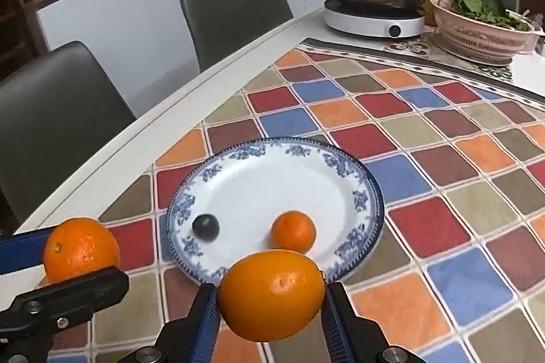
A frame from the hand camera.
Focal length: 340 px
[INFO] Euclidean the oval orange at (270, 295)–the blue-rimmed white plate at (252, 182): 27.3 cm
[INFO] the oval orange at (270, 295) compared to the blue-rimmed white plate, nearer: The oval orange
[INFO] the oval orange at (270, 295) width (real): 3.5 cm
